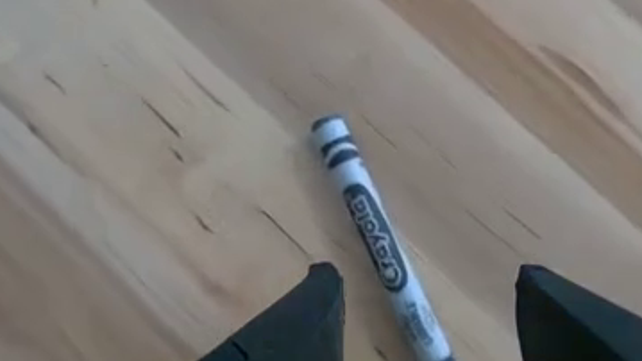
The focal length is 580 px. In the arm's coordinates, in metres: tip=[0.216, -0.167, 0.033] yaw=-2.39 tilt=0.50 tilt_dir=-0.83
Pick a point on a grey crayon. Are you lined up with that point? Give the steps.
Grey crayon: at (392, 277)
Spot straight below the gripper: (425, 284)
Error right in the image ≈ -0.009 m
Error up in the image ≈ 0.001 m
Image right, in the arm's axes = (cos(yaw), sin(yaw)) = (cos(-2.39), sin(-2.39)) = (-0.731, -0.683)
Image up, in the arm's axes = (-sin(yaw), cos(yaw)) = (0.683, -0.731)
Move = error right * image right + error up * image up = -0.009 * (-0.731, -0.683) + 0.001 * (0.683, -0.731) = (0.007, 0.005) m
New position = tip + move = (0.216, -0.167) + (0.007, 0.005) = (0.223, -0.162) m
Distance to move = sqrt(0.007^2 + 0.005^2) = 0.009 m
Lined up (within 0.02 m)? 0.009 < 0.02, so yes
